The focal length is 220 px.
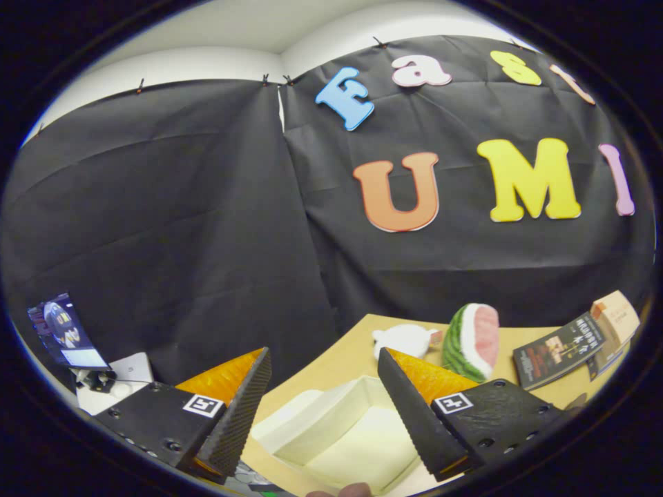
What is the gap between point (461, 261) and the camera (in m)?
0.66

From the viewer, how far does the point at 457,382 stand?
0.08 m

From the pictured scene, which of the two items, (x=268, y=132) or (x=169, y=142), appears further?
(x=268, y=132)

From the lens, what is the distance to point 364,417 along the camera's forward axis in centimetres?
33.9

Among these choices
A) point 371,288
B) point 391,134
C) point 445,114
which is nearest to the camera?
point 445,114

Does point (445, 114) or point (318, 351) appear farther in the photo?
point (318, 351)

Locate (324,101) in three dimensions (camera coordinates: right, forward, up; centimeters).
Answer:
(-3.5, 87.1, 84.4)

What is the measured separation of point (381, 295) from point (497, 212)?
0.58 m

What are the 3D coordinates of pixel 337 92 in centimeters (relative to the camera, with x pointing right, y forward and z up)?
(3.0, 81.1, 86.7)

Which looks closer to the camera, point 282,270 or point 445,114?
point 445,114

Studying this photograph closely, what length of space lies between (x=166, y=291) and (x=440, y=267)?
3.269 feet

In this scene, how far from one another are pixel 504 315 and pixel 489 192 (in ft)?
1.60

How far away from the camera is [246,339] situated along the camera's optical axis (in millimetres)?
804

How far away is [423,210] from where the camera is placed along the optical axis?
73.5 cm

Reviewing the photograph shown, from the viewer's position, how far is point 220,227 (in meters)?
0.78

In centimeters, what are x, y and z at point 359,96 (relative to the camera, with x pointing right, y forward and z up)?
(12.6, 76.7, 78.4)

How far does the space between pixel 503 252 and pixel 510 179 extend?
0.907 feet

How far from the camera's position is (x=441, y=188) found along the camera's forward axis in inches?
26.75

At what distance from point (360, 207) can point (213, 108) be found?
0.88 meters

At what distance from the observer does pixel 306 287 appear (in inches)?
38.82

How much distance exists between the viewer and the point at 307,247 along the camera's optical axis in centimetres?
100.9

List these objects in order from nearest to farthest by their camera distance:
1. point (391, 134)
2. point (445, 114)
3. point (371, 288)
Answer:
1. point (445, 114)
2. point (391, 134)
3. point (371, 288)

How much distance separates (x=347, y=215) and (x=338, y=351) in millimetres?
604
